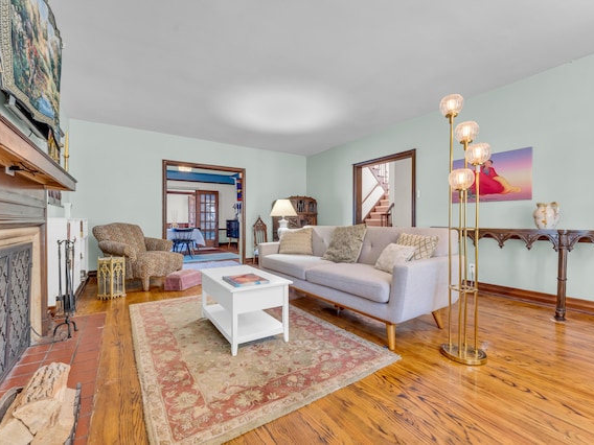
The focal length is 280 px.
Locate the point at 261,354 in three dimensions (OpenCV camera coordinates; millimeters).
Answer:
(-242, 911, 1910)

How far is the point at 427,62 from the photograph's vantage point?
9.06 ft

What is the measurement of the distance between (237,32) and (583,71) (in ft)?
11.1

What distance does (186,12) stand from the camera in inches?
82.1

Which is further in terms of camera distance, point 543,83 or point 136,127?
point 136,127

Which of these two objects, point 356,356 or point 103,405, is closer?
point 103,405

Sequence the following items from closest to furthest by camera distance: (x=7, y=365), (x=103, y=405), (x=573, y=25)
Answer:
(x=103, y=405)
(x=7, y=365)
(x=573, y=25)

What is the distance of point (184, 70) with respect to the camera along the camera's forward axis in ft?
9.47

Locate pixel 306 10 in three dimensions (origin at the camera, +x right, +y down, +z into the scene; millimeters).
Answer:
(74, -1584, 2076)

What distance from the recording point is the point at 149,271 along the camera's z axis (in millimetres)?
3678

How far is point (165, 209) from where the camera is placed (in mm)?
5080

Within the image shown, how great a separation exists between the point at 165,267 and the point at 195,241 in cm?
384

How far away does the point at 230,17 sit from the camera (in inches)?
84.4

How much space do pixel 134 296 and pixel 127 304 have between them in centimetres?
35

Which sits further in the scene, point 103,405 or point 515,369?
point 515,369

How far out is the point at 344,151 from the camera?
224 inches

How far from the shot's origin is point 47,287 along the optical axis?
89.6 inches

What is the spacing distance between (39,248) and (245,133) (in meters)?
3.49

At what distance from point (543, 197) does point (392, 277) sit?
232cm

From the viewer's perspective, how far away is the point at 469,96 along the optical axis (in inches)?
141

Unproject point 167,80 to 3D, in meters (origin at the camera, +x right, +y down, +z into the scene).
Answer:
(-1.45, -1.58, 3.10)

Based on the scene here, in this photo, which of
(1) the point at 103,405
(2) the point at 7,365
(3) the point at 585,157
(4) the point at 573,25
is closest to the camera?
(1) the point at 103,405

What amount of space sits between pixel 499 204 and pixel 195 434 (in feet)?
12.6
